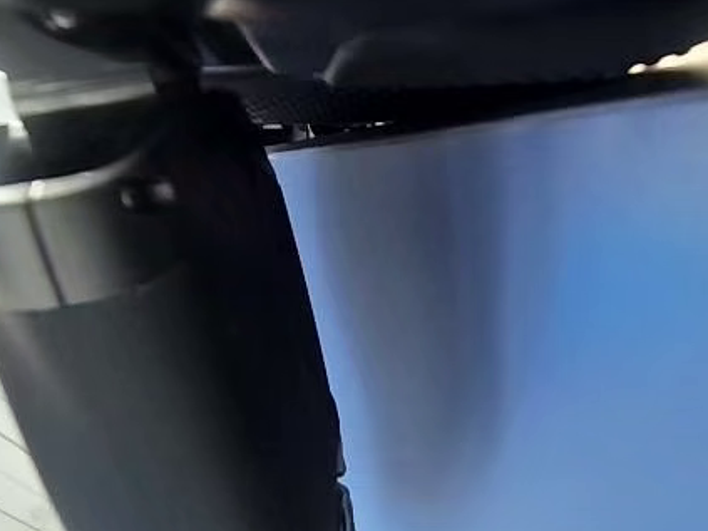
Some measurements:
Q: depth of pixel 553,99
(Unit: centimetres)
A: 7.3 cm from the camera.
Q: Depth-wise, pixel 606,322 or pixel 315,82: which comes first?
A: pixel 315,82
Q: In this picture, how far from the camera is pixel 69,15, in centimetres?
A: It's about 5.1 cm away.
